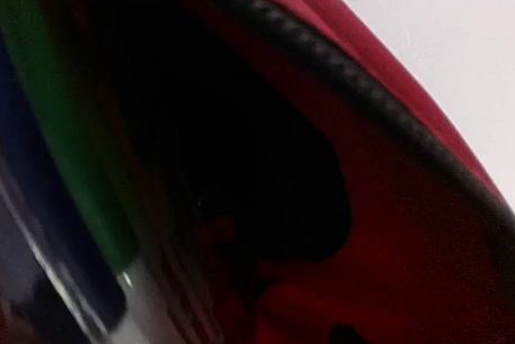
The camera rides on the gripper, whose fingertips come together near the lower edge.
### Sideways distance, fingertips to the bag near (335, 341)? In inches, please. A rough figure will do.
Right: 1 inch.

